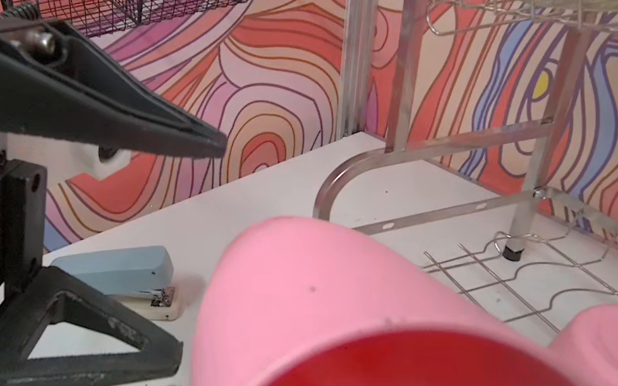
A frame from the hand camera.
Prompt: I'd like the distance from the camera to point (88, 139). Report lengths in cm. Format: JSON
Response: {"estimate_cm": 10.6}

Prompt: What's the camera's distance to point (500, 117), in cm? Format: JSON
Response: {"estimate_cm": 66.3}

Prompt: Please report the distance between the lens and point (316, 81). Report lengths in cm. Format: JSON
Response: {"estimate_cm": 76.2}

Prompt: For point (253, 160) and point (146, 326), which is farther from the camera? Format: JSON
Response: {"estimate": "point (253, 160)"}

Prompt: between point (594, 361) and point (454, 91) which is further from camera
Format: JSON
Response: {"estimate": "point (454, 91)"}

